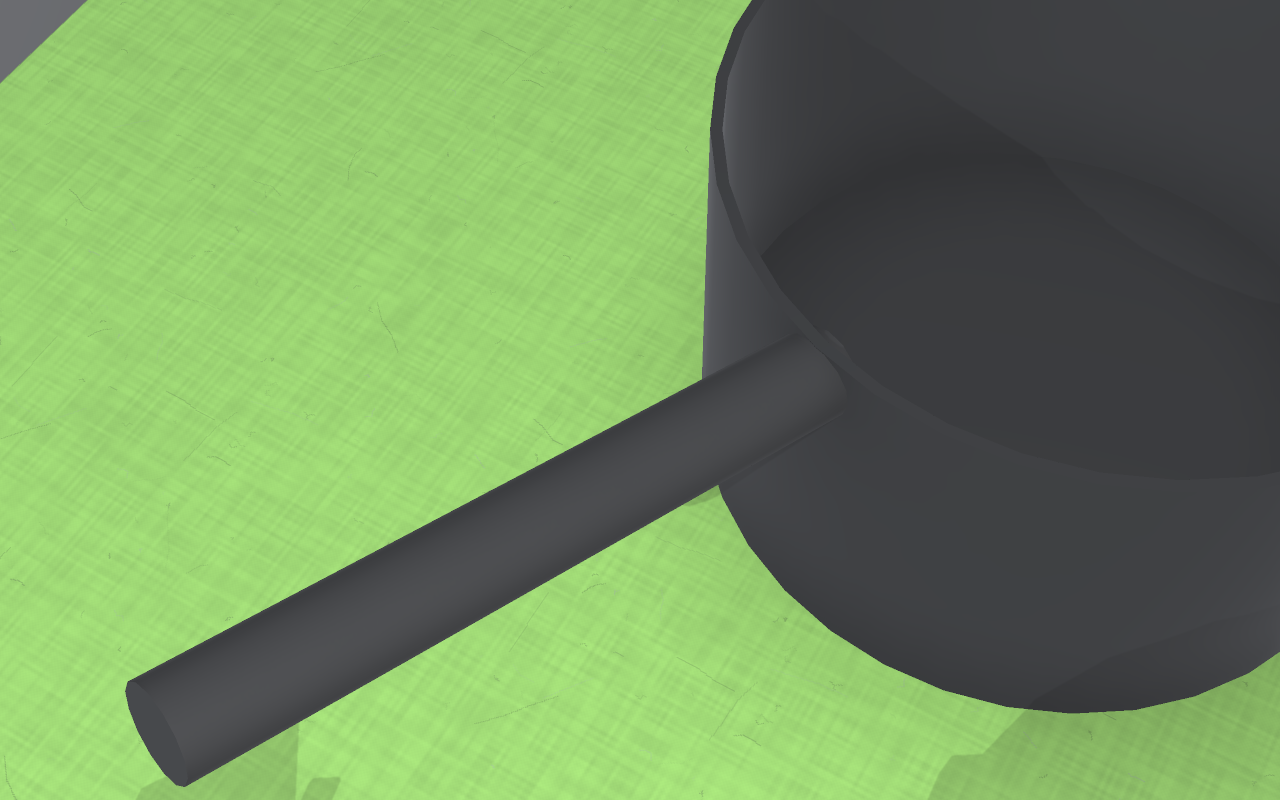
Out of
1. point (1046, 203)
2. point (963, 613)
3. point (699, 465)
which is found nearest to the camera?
point (699, 465)

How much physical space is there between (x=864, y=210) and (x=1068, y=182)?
66 millimetres

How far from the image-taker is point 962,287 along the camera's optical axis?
0.587 metres

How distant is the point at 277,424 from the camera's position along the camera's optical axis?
559mm

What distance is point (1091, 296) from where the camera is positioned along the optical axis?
23.07 inches

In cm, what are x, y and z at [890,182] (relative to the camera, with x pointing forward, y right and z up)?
(61.0, 7.8, 6.8)

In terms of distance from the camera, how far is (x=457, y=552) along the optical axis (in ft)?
1.258

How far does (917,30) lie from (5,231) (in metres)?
0.281

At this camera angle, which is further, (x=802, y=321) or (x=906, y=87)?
(x=906, y=87)

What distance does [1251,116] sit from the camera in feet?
1.872

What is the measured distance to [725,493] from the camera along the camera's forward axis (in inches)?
21.39

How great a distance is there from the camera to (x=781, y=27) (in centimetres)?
51.7

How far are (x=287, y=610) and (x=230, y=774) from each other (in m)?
0.146

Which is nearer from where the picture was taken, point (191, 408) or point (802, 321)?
point (802, 321)

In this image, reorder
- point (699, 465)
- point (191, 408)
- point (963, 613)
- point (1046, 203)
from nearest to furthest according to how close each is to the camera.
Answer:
point (699, 465) < point (963, 613) < point (191, 408) < point (1046, 203)

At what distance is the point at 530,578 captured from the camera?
393mm

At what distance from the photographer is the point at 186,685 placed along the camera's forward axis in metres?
0.354

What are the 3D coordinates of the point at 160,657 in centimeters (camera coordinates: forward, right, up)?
(51.7, -12.7, -6.8)

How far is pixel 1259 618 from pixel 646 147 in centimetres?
24.5

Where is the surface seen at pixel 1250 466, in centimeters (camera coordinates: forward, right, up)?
(55.3, 17.2, -1.9)

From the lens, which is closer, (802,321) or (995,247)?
(802,321)

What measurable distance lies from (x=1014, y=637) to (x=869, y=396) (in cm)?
8.8
